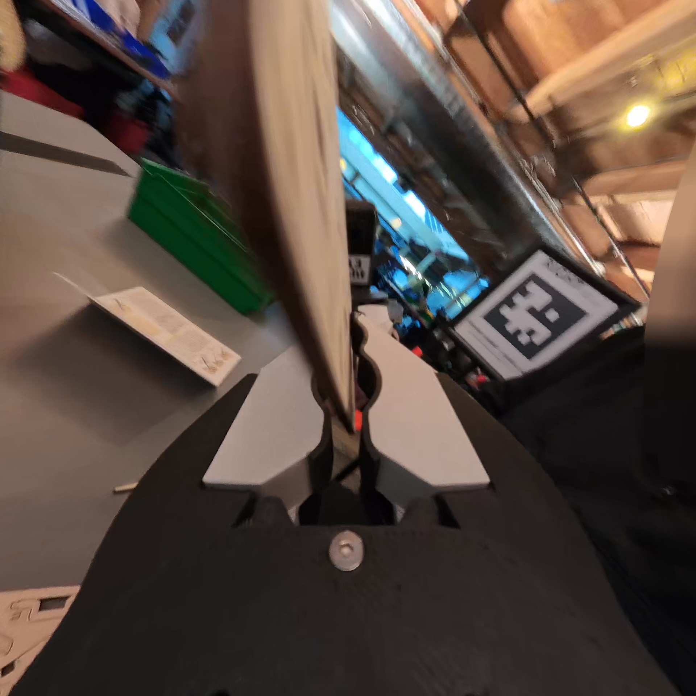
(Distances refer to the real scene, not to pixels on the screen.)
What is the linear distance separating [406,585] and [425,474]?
0.076 feet

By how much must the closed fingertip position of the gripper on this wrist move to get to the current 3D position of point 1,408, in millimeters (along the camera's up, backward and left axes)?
(-58, -55, 245)

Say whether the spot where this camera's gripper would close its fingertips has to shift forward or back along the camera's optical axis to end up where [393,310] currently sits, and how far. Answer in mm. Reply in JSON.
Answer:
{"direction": "forward", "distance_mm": 95}

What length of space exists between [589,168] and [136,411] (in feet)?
16.643

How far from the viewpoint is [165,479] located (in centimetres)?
6.4

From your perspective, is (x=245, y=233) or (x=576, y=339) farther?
(x=576, y=339)

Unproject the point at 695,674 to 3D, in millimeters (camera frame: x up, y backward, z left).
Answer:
(-193, -173, -206)

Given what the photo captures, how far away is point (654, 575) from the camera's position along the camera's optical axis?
20.7 centimetres

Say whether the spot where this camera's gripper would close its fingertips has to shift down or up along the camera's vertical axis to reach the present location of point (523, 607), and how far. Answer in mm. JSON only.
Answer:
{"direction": "down", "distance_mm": 54}

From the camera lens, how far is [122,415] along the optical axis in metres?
0.262

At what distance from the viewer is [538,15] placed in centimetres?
269.2

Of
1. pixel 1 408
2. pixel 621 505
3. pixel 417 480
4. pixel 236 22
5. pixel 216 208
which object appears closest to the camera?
pixel 236 22

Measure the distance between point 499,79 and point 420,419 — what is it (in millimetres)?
4805

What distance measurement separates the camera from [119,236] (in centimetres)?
46.3

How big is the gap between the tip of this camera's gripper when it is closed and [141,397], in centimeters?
25.4

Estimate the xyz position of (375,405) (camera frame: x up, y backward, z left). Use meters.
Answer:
(-0.016, -0.083, -0.008)

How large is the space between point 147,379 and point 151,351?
46mm

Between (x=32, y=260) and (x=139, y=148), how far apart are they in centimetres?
358.4

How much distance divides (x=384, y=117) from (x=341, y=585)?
20.597 feet

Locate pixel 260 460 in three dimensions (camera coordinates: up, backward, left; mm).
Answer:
(-26, -68, 20)

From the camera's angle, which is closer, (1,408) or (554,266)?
(1,408)

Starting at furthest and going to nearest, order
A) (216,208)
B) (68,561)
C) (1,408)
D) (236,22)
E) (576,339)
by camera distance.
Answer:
1. (216,208)
2. (576,339)
3. (1,408)
4. (68,561)
5. (236,22)

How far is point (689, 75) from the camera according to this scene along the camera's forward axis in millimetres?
2219

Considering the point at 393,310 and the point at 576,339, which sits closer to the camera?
the point at 393,310

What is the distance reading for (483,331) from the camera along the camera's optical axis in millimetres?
730

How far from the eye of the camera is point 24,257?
1.015ft

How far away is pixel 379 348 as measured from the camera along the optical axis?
107mm
